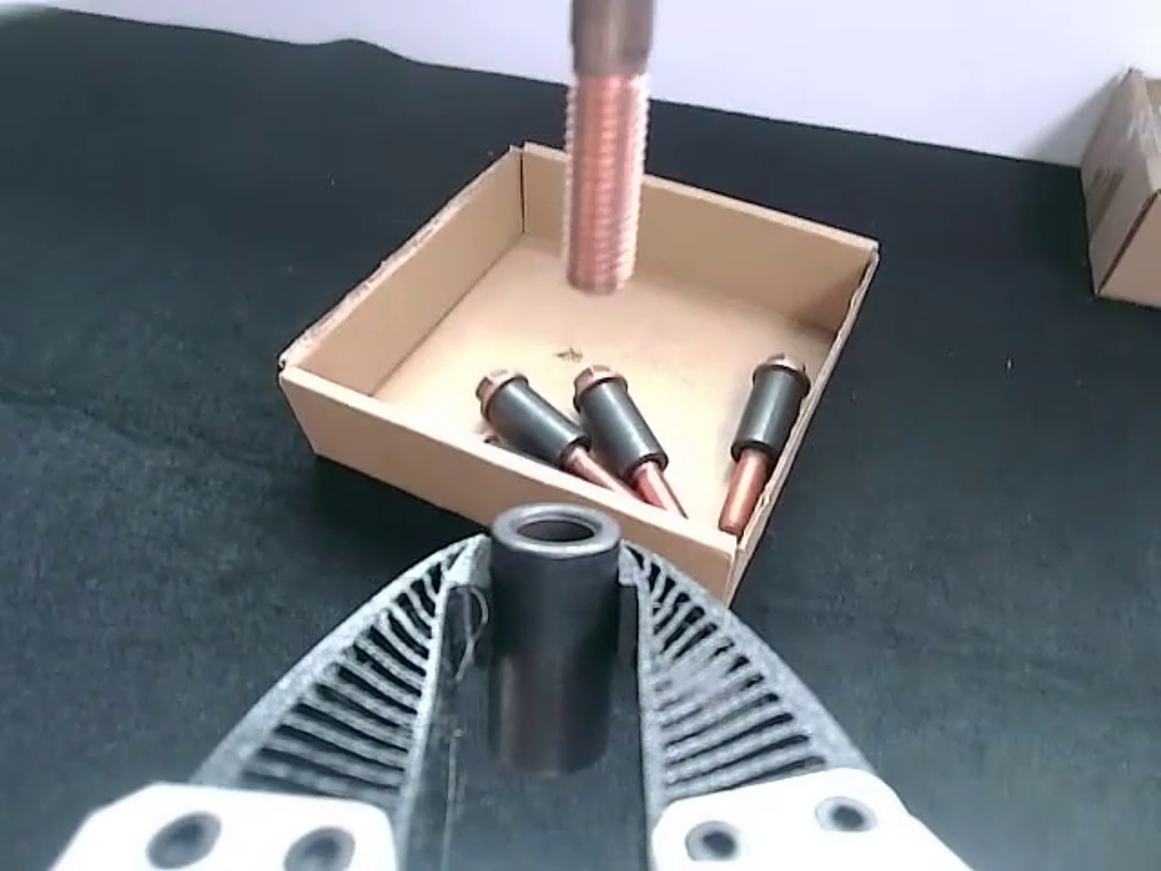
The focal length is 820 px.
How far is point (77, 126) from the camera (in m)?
0.454
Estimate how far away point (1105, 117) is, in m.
0.392
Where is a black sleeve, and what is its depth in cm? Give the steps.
Position in the image: (554, 655)
Endpoints: (556, 505), (556, 773)
Span in the image = 773 - 505 = 268 px
Actual span: about 4.1 cm
Distance from the camera = focal length * actual span / span in the image = 820 * 4.1 / 268 = 12.5 cm
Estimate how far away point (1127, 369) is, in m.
0.325
